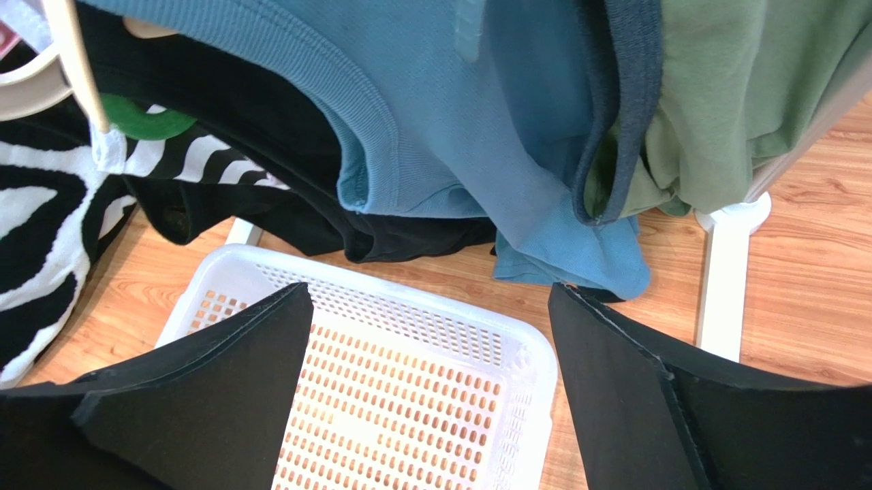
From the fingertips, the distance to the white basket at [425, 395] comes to 32.0 cm.
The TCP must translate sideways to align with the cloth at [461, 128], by 1.6 cm right.
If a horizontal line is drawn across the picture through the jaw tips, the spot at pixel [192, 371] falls below it.
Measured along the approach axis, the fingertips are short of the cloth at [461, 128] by 9.8 cm.
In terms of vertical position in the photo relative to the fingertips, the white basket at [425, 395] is further down.
